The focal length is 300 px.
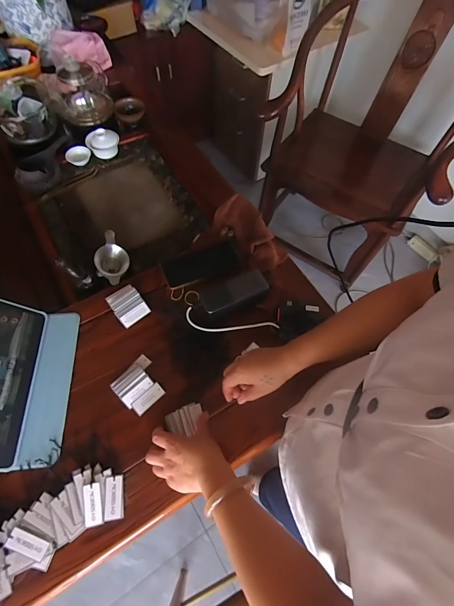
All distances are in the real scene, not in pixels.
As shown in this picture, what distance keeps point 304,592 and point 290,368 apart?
235 mm

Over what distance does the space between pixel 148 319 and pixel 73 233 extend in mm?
311

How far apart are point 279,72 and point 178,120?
755 millimetres

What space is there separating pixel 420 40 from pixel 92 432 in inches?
61.62

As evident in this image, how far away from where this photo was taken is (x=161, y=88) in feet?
5.081

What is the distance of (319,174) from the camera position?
1281 mm

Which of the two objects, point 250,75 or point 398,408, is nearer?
point 398,408

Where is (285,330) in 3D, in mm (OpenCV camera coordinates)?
(110, 52, 570)

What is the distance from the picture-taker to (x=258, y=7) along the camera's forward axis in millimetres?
1139

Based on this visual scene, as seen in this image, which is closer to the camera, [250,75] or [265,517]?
[265,517]

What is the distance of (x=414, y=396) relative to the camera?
20.6 centimetres

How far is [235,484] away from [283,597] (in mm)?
122

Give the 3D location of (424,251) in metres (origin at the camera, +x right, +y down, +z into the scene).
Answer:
(1.021, -0.266, 1.565)

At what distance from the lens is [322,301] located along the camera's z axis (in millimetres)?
625

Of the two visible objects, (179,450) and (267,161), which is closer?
(179,450)

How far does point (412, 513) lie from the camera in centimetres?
16.7

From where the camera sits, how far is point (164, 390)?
54.4cm

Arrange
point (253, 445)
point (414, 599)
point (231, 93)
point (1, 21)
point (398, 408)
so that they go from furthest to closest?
1. point (231, 93)
2. point (1, 21)
3. point (253, 445)
4. point (398, 408)
5. point (414, 599)

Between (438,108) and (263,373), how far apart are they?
1.403m

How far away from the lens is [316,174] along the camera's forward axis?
127.7cm

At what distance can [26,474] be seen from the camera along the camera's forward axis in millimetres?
482

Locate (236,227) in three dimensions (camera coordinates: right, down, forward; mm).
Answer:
(21, -176, 702)

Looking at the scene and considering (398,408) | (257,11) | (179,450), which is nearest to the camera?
(398,408)
